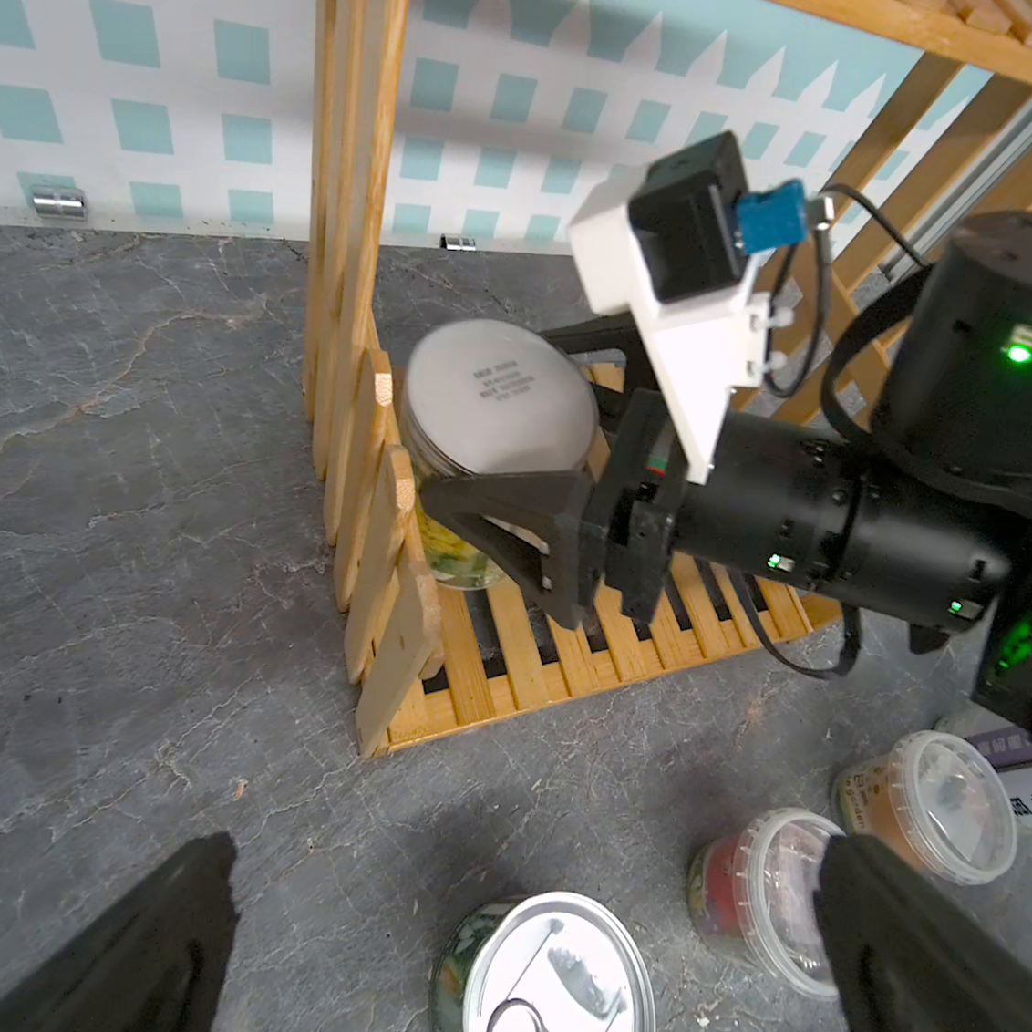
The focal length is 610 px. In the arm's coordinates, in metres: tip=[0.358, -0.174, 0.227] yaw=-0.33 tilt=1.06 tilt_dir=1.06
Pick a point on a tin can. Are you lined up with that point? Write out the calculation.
Tin can: pixel (544, 1012)
Where the gripper would land if lowered vertically: (371, 915)
Gap right in the picture ~ 0.061 m
Gap up in the picture ~ -0.029 m
Picture right, in the arm's axes = (cos(yaw), sin(yaw)) = (cos(-0.33), sin(-0.33)) = (0.946, -0.324)
Picture up, in the arm's axes = (-sin(yaw), cos(yaw)) = (0.324, 0.946)
Move = gap right * picture right + gap up * picture up = 0.061 * (0.946, -0.324) + (-0.029) * (0.324, 0.946) = (0.048, -0.047) m
Target = tip + move = (0.358, -0.174) + (0.048, -0.047) = (0.406, -0.221) m
Length of the move = sqrt(0.048**2 + (-0.047)**2) = 0.067 m
Lined up (within 0.02 m)? 0.067 >= 0.02, so no
